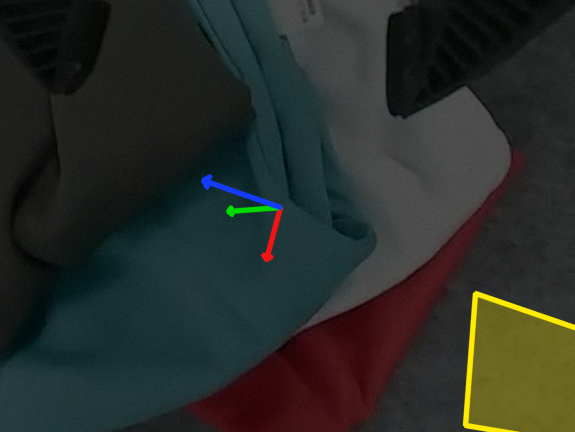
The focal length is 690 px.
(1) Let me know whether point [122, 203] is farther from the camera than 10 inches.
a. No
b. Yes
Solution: a.
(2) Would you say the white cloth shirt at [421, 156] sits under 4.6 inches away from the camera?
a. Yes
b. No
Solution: b.
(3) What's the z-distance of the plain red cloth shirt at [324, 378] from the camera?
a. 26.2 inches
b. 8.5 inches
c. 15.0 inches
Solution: b.
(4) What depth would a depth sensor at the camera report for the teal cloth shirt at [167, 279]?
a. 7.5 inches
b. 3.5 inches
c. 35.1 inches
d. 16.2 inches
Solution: a.
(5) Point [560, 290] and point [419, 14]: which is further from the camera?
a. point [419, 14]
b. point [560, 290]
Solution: b.
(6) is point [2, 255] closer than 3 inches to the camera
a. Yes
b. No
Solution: b.
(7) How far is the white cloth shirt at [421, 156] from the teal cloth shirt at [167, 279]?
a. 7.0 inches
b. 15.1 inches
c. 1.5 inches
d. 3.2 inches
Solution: d.
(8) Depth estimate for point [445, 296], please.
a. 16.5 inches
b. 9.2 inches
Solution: b.
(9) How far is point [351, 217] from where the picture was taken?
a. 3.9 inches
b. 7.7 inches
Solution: b.
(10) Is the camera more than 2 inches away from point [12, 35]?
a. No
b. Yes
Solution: b.
